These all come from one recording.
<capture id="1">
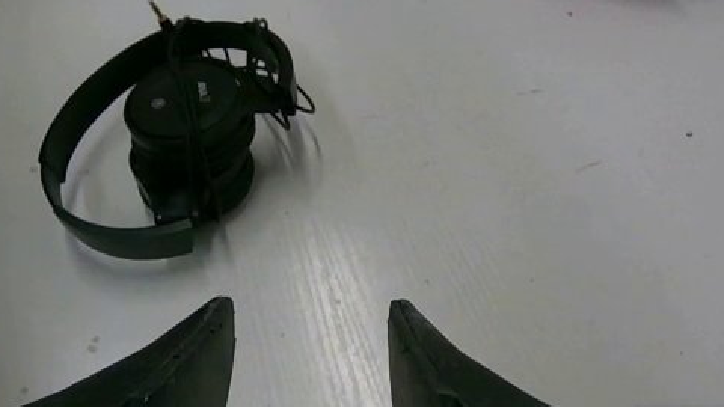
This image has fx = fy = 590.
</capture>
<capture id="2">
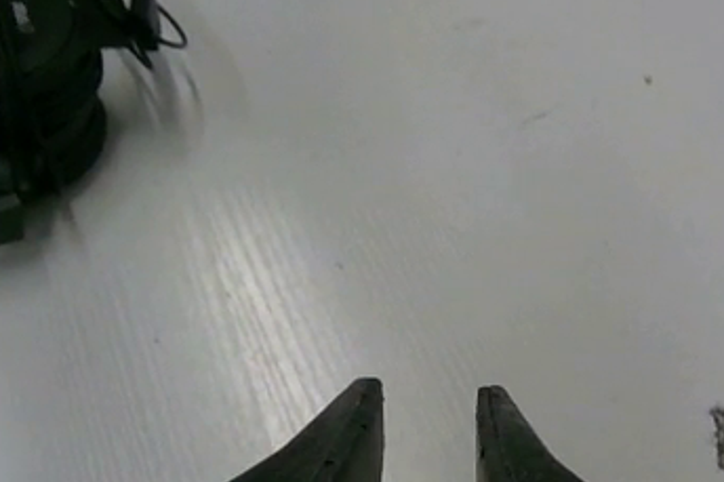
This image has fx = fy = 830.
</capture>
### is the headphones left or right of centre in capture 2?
left

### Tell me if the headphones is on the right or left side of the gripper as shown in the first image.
left

